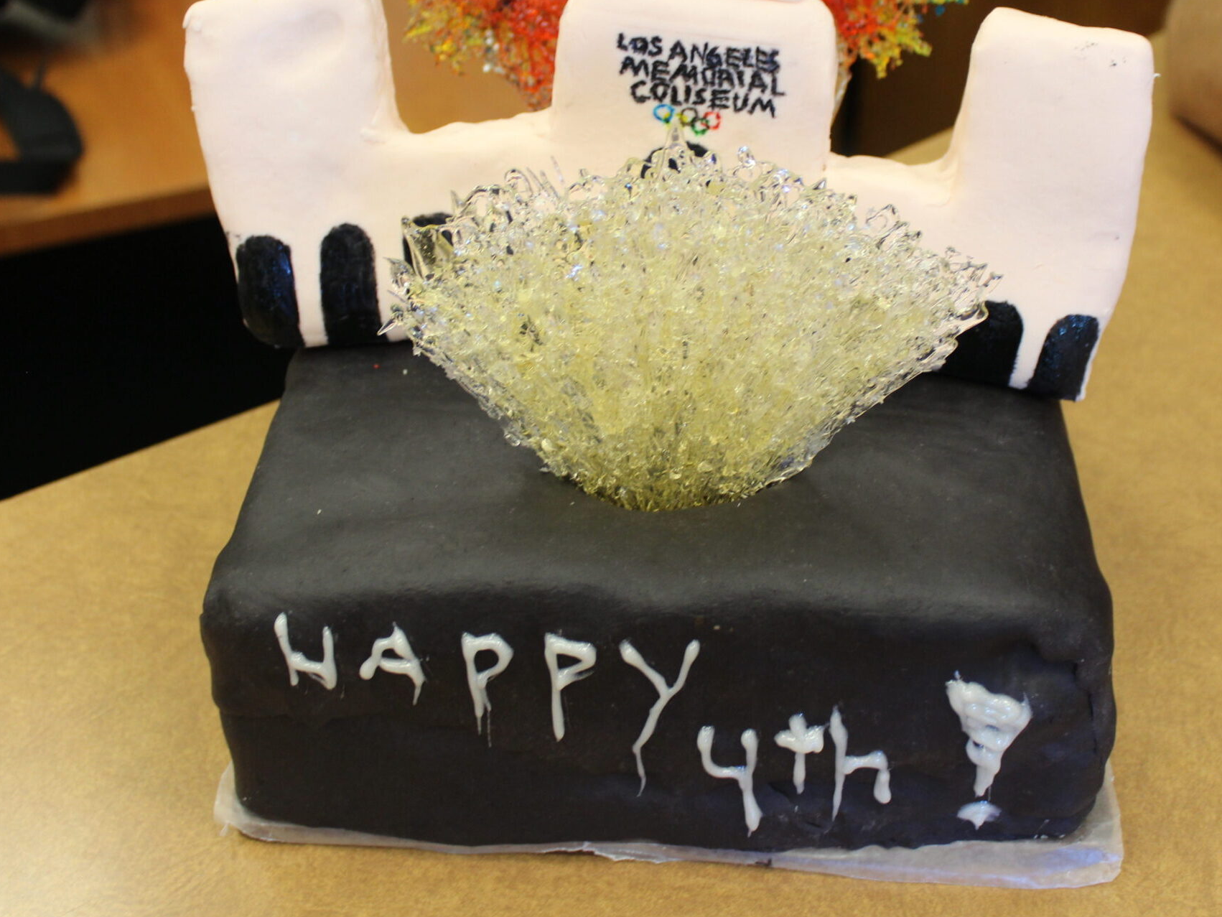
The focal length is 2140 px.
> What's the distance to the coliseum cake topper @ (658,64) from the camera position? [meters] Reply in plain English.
The z-distance from the camera to the coliseum cake topper @ (658,64) is 0.828 m.
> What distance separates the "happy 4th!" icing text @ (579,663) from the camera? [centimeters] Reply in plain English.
In camera coordinates, the "happy 4th!" icing text @ (579,663) has a depth of 76.5 cm.
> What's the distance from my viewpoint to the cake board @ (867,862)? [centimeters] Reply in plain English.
From where the picture was taken, the cake board @ (867,862) is about 80.6 cm away.
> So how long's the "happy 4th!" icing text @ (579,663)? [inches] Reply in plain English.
The overall length of the "happy 4th!" icing text @ (579,663) works out to 10.4 in.
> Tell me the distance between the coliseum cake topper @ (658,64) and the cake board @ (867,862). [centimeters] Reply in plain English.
The distance separating the coliseum cake topper @ (658,64) and the cake board @ (867,862) is roughly 31.4 cm.
